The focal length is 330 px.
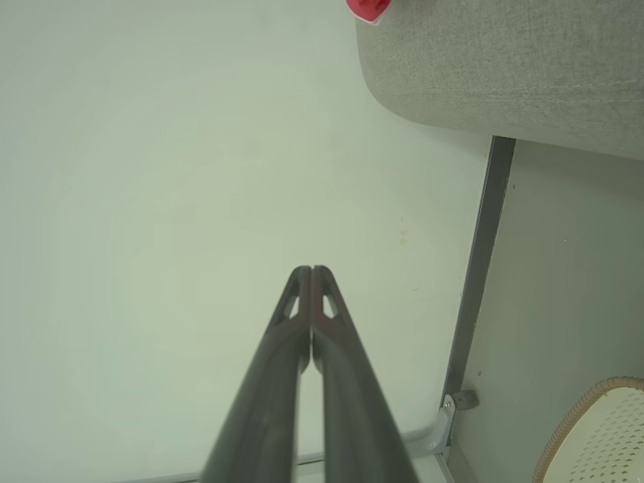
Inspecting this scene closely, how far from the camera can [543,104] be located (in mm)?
186

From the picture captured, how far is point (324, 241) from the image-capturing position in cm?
65.9

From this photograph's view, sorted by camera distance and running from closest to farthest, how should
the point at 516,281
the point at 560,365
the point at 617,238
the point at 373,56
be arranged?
the point at 373,56 < the point at 617,238 < the point at 560,365 < the point at 516,281

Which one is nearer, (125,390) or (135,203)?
(135,203)

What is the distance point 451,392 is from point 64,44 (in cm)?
110.9

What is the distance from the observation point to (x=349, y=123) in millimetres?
578

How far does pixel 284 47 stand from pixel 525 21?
42.3cm

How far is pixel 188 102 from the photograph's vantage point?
524 mm

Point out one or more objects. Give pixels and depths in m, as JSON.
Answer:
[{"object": "basket", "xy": [620, 435], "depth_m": 0.386}]

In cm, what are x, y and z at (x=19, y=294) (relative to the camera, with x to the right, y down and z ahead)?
(-55.2, 9.5, 58.2)

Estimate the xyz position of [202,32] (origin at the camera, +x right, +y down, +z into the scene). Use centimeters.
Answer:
(-17.2, -30.0, 49.2)

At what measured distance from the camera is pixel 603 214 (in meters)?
0.478

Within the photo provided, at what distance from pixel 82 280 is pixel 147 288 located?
11.1 cm

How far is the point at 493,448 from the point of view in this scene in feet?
2.508

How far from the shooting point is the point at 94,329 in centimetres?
64.1

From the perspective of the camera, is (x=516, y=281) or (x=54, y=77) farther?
(x=516, y=281)

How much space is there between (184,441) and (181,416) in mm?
97

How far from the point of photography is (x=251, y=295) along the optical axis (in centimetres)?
68.1
